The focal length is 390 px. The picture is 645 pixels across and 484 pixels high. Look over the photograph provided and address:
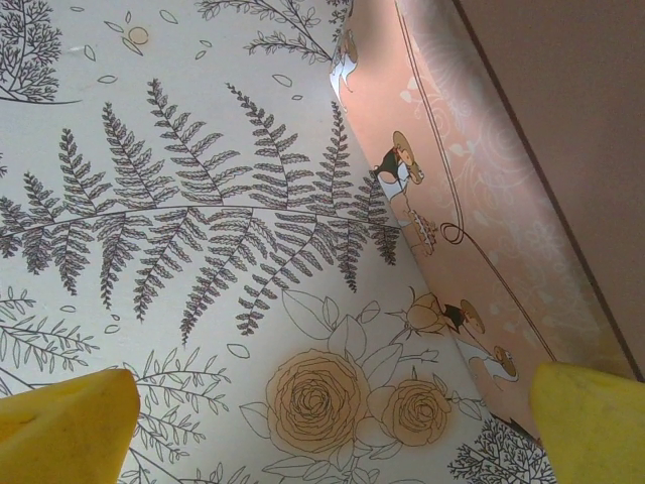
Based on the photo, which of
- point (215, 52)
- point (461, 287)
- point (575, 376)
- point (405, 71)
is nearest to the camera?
point (575, 376)

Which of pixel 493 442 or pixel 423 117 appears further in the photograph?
pixel 493 442

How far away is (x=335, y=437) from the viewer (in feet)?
0.497

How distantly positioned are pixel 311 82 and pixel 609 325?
0.443 feet

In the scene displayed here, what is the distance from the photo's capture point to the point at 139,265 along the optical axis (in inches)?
5.77

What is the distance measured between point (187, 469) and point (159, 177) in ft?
0.358

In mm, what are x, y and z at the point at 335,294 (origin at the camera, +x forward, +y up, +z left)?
(157, -21, -4)

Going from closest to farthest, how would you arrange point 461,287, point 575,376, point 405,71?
point 575,376
point 405,71
point 461,287

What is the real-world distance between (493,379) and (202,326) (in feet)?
0.362

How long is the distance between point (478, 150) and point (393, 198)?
6.4 cm

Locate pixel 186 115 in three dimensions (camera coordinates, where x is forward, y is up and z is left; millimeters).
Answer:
(155, 50, 55)

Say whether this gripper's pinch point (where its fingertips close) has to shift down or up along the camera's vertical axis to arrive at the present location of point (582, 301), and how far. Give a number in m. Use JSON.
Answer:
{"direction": "up", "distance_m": 0.021}

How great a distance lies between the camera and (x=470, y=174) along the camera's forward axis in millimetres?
102

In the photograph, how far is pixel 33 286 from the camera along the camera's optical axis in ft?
0.460

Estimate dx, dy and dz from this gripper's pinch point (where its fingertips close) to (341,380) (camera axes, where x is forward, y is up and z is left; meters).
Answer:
(0.060, -0.020, -0.004)

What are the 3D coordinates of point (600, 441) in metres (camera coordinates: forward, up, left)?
(0.071, -0.036, -0.050)

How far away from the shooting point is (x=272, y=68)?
16.2 cm

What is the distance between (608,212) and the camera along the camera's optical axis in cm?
8.2

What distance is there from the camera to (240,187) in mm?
155

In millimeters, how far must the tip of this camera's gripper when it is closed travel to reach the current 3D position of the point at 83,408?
52

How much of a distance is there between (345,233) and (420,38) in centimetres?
8.1

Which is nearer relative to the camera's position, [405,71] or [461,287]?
[405,71]

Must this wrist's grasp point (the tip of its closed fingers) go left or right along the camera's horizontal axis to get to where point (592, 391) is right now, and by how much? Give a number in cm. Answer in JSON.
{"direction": "right", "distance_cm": 4.9}

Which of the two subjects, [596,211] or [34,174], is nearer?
[596,211]

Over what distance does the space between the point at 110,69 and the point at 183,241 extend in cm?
7.4

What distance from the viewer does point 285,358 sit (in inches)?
5.97

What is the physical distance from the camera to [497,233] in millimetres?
102
